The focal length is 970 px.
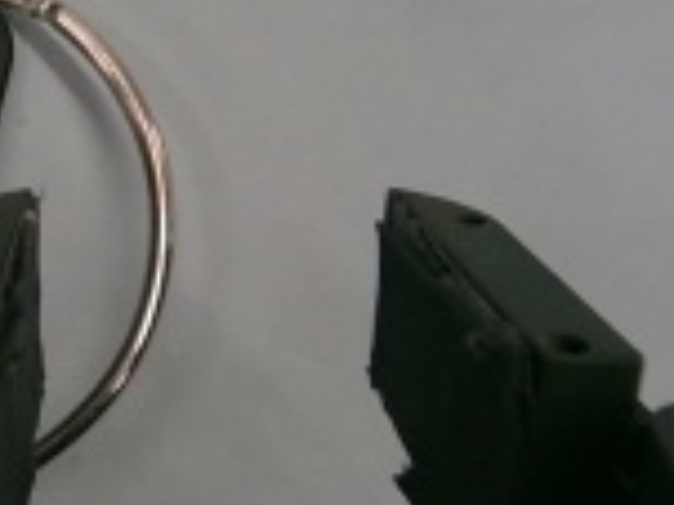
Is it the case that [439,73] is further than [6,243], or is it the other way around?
[439,73]

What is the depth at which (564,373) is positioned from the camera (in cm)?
7.6

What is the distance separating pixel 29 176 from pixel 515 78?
0.087 metres

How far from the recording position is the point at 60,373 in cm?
15.2

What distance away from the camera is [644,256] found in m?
0.184

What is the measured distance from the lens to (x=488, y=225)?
0.322 feet

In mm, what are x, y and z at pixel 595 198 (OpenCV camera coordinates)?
(44, -10, 182)

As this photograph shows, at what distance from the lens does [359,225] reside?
0.554 feet

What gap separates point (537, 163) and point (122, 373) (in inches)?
3.19

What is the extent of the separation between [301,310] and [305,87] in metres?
0.038

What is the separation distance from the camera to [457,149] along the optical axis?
0.176m

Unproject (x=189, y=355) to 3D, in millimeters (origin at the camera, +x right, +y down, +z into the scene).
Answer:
(-24, 17, 158)

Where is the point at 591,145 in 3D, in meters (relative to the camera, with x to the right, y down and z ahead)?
(0.043, -0.019, 0.183)

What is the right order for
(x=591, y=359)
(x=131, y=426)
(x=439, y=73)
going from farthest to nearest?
(x=439, y=73), (x=131, y=426), (x=591, y=359)

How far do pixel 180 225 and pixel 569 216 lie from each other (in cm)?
6.8

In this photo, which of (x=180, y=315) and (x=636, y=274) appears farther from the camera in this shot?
(x=636, y=274)

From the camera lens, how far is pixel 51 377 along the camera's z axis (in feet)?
0.495

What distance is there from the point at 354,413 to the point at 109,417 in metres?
0.041

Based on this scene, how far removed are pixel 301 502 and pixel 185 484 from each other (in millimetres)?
19

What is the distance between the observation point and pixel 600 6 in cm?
18.6

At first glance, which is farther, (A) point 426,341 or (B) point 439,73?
(B) point 439,73

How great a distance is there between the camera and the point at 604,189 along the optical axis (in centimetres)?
18.3

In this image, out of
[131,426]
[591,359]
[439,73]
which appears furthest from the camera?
[439,73]
